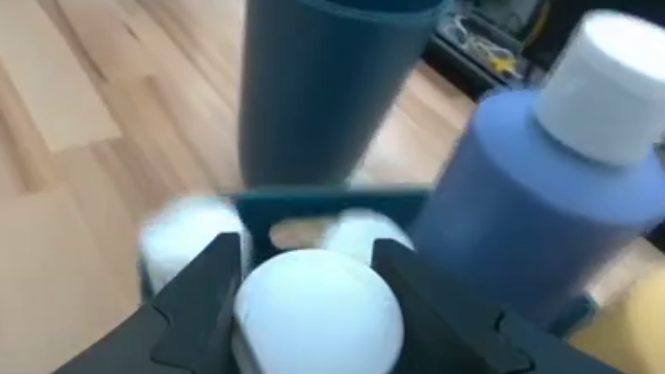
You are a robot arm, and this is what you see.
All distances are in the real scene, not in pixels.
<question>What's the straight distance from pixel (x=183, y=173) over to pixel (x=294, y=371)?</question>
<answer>22.6 centimetres</answer>
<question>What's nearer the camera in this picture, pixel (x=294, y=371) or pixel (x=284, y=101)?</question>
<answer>Pixel (x=294, y=371)</answer>
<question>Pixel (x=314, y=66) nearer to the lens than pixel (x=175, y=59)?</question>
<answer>Yep</answer>
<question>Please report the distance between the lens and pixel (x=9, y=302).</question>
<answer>21.1 centimetres</answer>
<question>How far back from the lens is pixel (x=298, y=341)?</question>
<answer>8.4 centimetres</answer>
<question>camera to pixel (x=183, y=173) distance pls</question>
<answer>29.1 centimetres</answer>
